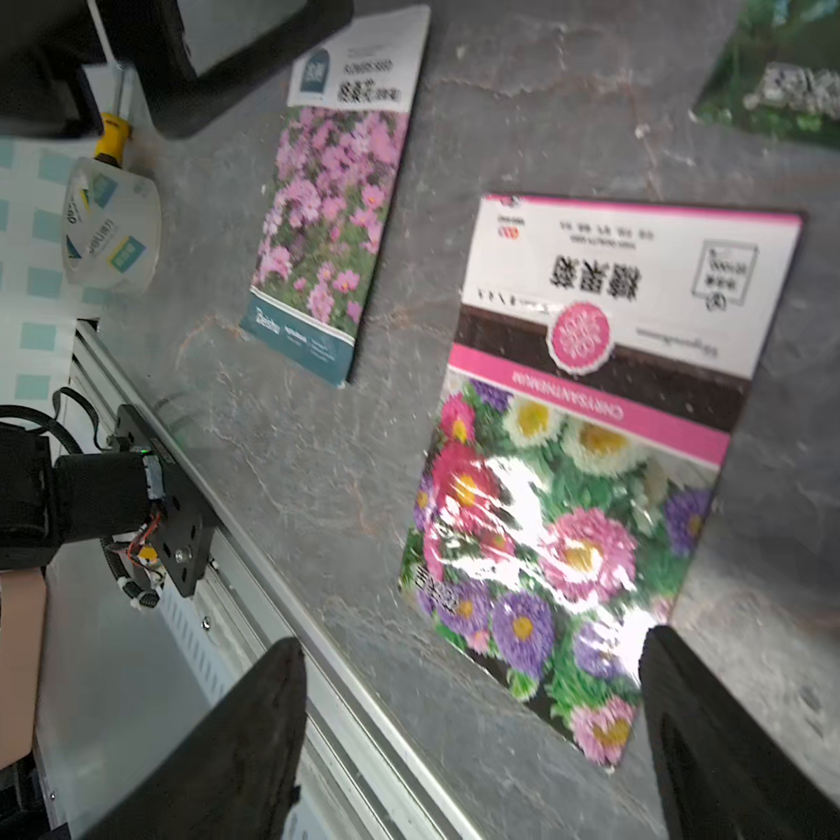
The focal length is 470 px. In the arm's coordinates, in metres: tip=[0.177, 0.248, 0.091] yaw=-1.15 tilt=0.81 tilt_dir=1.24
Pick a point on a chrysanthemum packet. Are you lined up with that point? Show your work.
Chrysanthemum packet: pixel (618, 302)
Going straight down, the gripper lands at: (619, 580)
Gap right in the image ~ 0.001 m
Gap up in the image ~ 0.090 m
Image right, in the arm's axes = (cos(yaw), sin(yaw)) = (cos(-1.15), sin(-1.15)) = (0.408, -0.913)
Image up, in the arm's axes = (-sin(yaw), cos(yaw)) = (0.913, 0.408)
Move = gap right * image right + gap up * image up = 0.001 * (0.408, -0.913) + 0.090 * (0.913, 0.408) = (0.083, 0.036) m
New position = tip + move = (0.177, 0.248) + (0.083, 0.036) = (0.260, 0.284) m
Length of the move = sqrt(0.083**2 + 0.036**2) = 0.090 m
Lined up (within 0.02 m)? 0.090 >= 0.02, so no
